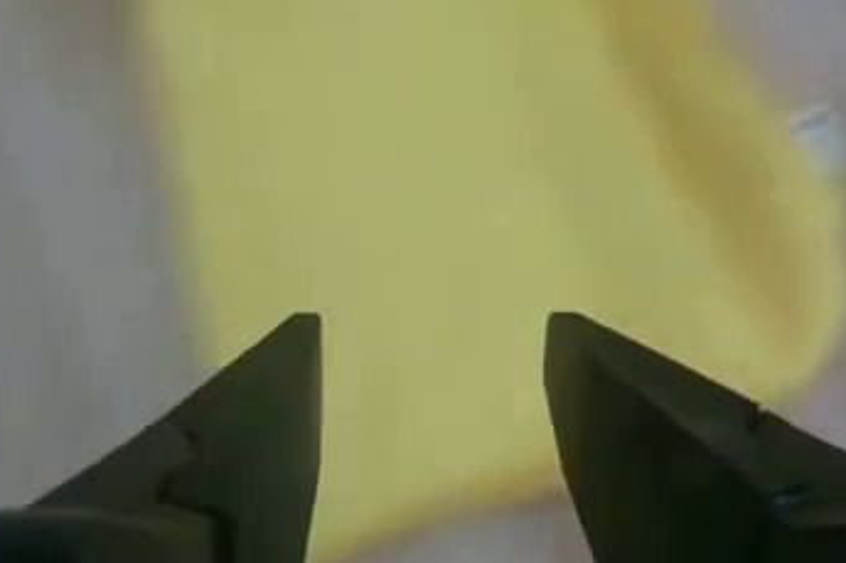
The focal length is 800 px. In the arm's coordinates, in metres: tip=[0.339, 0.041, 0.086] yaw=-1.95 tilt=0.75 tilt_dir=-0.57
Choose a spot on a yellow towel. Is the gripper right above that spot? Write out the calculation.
Yellow towel: at (485, 151)
Spot straight below the gripper: (332, 419)
Offset right in the image ≈ 0.045 m
Offset up in the image ≈ 0.077 m
Image right, in the arm's axes = (cos(yaw), sin(yaw)) = (cos(-1.95), sin(-1.95)) = (-0.370, -0.929)
Image up, in the arm's axes = (-sin(yaw), cos(yaw)) = (0.929, -0.370)
Move = offset right * image right + offset up * image up = 0.045 * (-0.370, -0.929) + 0.077 * (0.929, -0.370) = (0.055, -0.070) m
Goal = tip + move = (0.339, 0.041) + (0.055, -0.070) = (0.394, -0.029) m
Distance to move = sqrt(0.055^2 + (-0.070)^2) = 0.089 m
Lined up (within 0.02 m)? 0.089 >= 0.02, so no
